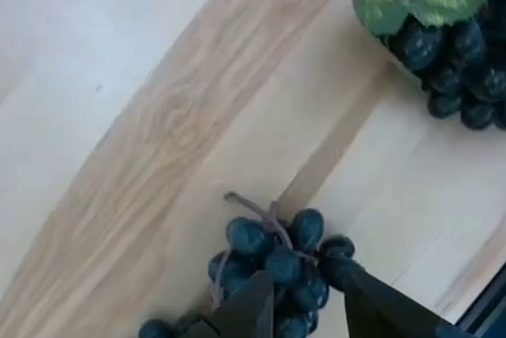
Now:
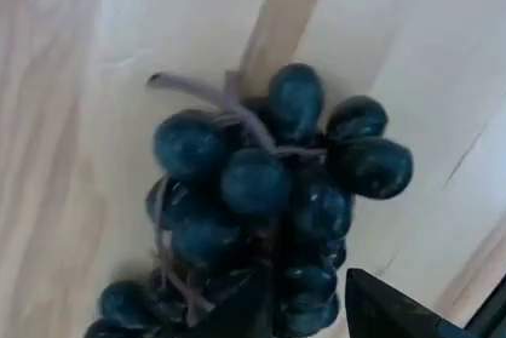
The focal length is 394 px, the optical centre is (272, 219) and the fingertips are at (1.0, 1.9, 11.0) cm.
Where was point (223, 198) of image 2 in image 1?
[264, 272]
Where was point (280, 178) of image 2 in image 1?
[297, 266]
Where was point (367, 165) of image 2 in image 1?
[342, 270]
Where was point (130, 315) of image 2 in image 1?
out of view
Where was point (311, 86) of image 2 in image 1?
[318, 223]
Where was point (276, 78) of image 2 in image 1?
[300, 213]
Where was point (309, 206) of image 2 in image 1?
[306, 286]
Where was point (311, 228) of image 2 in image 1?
[305, 298]
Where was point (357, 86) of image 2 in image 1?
[340, 229]
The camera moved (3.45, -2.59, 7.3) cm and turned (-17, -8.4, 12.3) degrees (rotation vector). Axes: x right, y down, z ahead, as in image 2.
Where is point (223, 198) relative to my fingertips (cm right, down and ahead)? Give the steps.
Match in image 1: (264, 272)
Lens distortion: small
Without the rotation = (264, 272) rotated by (17, 8.4, -12.3) degrees = (321, 149)
Parallax in x = 321 - 223 = 98 px
Pixels from centre = 321 - 272 = 49 px
Depth = (focal length * move right - pixels from centre * move ahead) / parallax = (394 * 3.45 - 49 * 7.3) / 98 = (1359.3 - 357.7) / 98 = 1001.6 / 98 = 10.2 cm
Right of the camera = (x - centre x) * depth / focal length = (223 - 272) * 10.2 / 394 = -1.3 cm
Down from the camera = (y - centre y) * depth / focal length = (198 - 219) * 10.2 / 394 = -0.5 cm
Offset = (right, down, depth) - fingertips = (-1.3, -0.5, 10.2) - (1.0, 1.9, 11.0) = (-2.3, -2.4, -0.8) cm
Between the fingers? no
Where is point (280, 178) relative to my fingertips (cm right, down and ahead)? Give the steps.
Match in image 1: (297, 266)
Lens distortion: small
Without the rotation = (297, 266) rotated by (17, 8.4, -12.3) degrees = (354, 135)
Parallax in x = 354 - 280 = 74 px
Pixels from centre = 354 - 272 = 82 px
Depth = (focal length * move right - pixels from centre * move ahead) / parallax = (394 * 3.45 - 82 * 7.3) / 74 = (1359.3 - 598.6) / 74 = 760.7 / 74 = 10.3 cm
Right of the camera = (x - centre x) * depth / focal length = (280 - 272) * 10.3 / 394 = 0.2 cm
Down from the camera = (y - centre y) * depth / focal length = (178 - 219) * 10.3 / 394 = -1.1 cm
Offset = (right, down, depth) - fingertips = (0.2, -1.1, 10.3) - (1.0, 1.9, 11.0) = (-0.8, -3.0, -0.7) cm
Between the fingers? no
